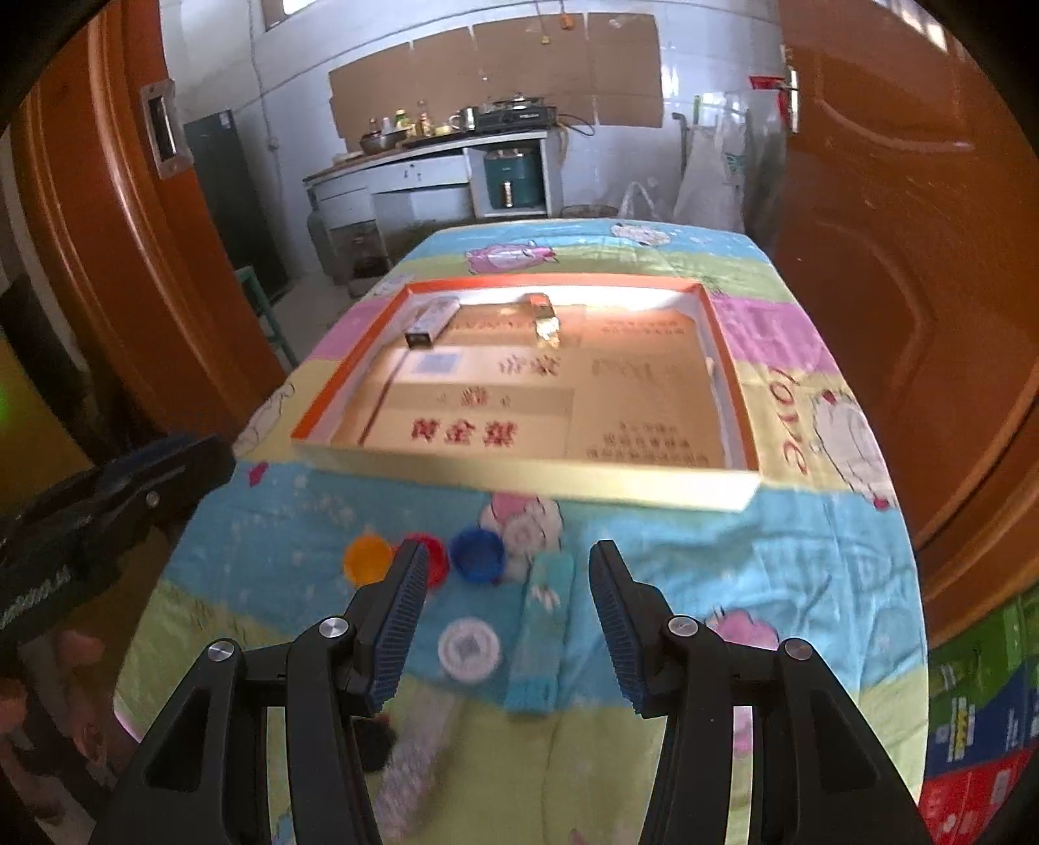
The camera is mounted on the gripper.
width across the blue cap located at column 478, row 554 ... 3.0 cm
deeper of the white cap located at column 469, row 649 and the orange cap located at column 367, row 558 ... the orange cap
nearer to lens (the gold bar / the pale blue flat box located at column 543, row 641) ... the pale blue flat box
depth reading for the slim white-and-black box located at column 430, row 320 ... 35.7 cm
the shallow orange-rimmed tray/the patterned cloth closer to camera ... the patterned cloth
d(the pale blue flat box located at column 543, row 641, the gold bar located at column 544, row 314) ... 25.5 cm
